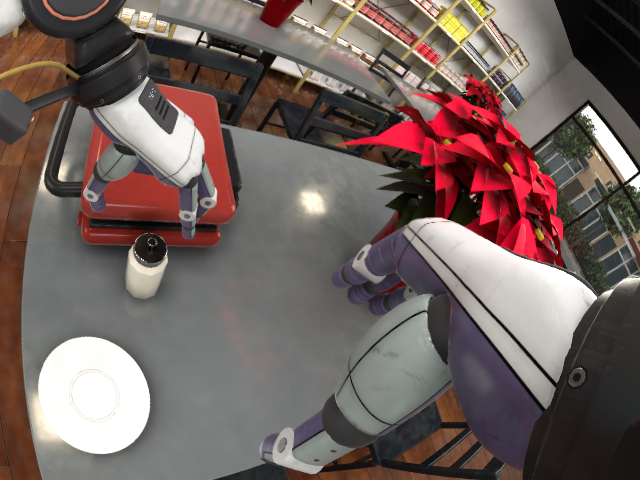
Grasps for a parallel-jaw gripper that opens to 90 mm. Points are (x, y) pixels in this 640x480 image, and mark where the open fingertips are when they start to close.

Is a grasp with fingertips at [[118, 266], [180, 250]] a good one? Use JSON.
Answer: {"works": true}

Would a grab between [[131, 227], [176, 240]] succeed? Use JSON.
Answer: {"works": false, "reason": "slips"}

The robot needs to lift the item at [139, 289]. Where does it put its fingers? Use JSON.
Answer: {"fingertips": [[124, 249], [171, 263]]}

